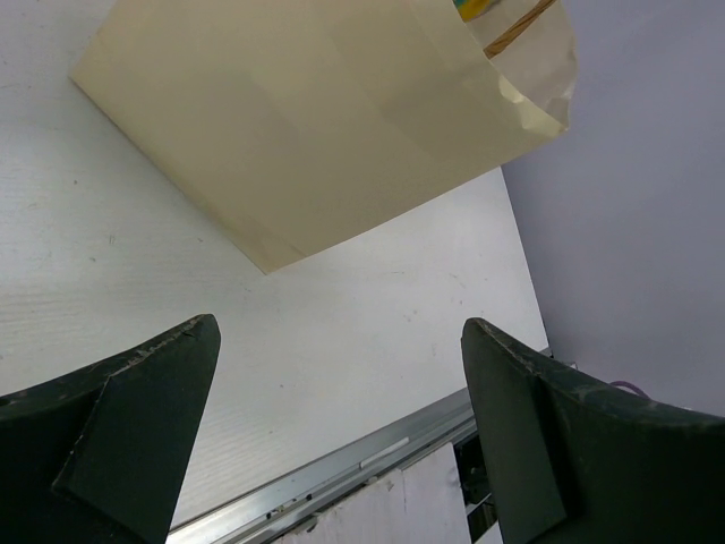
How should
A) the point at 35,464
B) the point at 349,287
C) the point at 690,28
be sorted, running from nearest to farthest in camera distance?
the point at 35,464 < the point at 349,287 < the point at 690,28

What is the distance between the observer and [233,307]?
0.37m

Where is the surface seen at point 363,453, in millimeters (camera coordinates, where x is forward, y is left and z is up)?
(427, -9, -171)

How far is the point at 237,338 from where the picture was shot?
0.36m

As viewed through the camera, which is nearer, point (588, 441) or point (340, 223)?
point (588, 441)

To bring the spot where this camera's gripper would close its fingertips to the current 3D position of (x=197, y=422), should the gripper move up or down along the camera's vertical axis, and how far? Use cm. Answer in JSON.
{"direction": "down", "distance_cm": 2.7}

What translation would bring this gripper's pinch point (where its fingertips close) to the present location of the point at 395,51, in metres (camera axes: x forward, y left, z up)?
(0.032, -0.023, 0.109)

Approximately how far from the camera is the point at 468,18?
0.32 meters

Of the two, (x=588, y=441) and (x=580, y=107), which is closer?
(x=588, y=441)

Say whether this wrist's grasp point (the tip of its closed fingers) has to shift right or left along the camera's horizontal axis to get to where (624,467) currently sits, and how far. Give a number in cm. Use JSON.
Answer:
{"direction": "right", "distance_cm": 4.2}

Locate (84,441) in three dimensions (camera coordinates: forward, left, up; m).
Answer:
(0.078, 0.048, -0.029)

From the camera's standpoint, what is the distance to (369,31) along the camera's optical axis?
0.18 metres

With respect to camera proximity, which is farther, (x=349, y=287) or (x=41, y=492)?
(x=349, y=287)

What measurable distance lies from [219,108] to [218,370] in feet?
0.64

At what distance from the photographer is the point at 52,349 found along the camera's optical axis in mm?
275

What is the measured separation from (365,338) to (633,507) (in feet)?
1.32

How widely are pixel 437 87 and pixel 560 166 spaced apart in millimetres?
672

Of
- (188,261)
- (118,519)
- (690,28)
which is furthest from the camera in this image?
(690,28)

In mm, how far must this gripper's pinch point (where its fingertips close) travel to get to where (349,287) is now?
313

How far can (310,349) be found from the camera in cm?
41.1

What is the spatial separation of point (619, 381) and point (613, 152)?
375 millimetres

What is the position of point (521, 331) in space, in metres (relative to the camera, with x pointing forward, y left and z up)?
(0.693, -0.262, -0.086)

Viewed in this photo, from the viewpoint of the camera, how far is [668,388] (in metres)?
0.69

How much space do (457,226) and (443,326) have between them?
0.525ft

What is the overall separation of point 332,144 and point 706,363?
0.70 meters

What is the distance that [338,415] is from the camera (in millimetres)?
415

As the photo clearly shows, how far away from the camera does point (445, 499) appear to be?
0.49m
